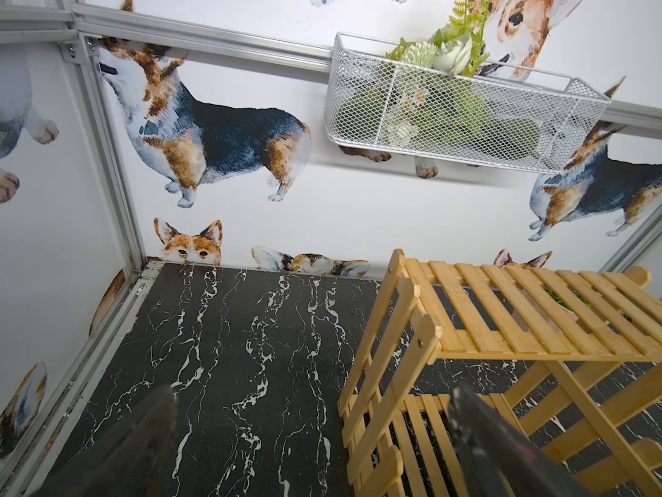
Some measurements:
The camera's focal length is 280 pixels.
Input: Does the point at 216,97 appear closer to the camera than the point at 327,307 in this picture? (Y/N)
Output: Y
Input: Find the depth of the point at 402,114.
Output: Close to 39.2 cm.
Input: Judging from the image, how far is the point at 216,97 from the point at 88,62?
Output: It's about 18.3 cm.
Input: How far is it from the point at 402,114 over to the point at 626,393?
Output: I'd say 40.9 cm.
